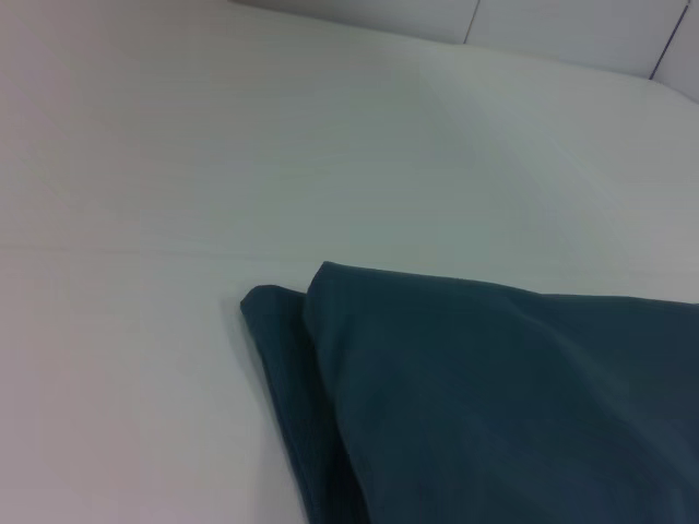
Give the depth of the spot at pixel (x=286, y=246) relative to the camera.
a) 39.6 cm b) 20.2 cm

a)

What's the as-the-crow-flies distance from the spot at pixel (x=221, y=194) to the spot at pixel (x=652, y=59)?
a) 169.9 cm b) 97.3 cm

b)

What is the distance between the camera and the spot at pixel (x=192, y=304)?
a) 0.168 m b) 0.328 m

b)

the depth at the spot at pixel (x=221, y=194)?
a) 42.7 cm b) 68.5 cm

a)

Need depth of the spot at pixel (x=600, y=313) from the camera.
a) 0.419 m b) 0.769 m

a)

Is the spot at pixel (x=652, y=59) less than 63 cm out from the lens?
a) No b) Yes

a)

